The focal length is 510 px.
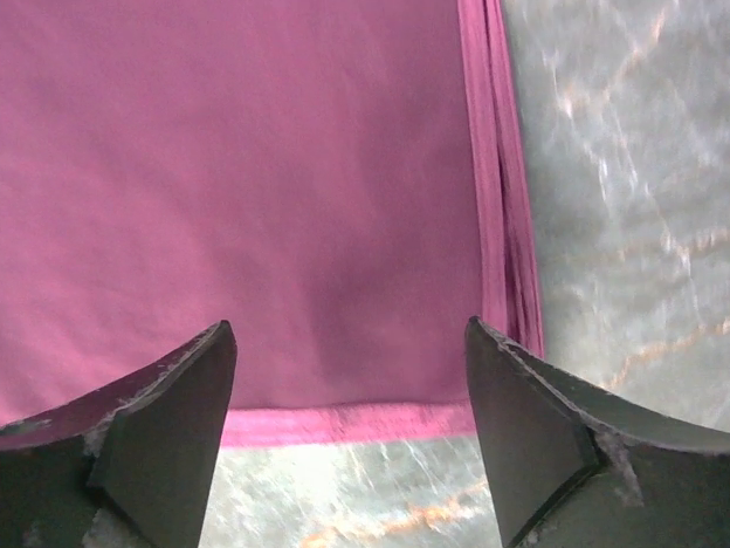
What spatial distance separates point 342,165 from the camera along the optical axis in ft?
0.581

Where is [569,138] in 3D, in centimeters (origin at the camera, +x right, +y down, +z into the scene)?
(6.5, -4.3, 16.1)

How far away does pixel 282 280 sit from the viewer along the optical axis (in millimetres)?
186

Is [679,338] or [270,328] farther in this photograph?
[270,328]

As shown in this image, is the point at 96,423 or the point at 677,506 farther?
the point at 96,423

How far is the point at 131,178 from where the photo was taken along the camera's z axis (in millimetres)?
195

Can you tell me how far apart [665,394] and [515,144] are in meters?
0.094

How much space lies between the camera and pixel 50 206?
204 mm

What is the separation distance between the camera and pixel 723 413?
0.161 meters

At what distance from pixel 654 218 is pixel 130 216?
0.187 metres

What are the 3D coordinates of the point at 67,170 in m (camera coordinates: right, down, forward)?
(-0.120, -0.042, 0.200)

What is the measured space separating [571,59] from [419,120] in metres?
0.050

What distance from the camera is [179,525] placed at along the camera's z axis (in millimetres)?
101

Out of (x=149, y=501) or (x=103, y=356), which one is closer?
(x=149, y=501)

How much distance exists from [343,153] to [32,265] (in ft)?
0.466

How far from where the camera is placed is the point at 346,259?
0.592 feet

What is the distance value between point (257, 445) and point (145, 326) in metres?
0.065

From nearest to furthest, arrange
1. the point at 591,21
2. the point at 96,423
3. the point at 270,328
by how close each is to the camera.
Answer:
1. the point at 96,423
2. the point at 591,21
3. the point at 270,328

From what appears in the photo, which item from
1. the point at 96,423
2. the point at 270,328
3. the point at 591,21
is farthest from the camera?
the point at 270,328

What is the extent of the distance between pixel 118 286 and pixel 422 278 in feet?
0.401

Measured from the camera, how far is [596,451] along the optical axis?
7.1cm

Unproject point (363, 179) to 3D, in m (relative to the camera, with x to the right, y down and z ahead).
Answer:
(-0.001, -0.033, 0.176)

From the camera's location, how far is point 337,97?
0.175m
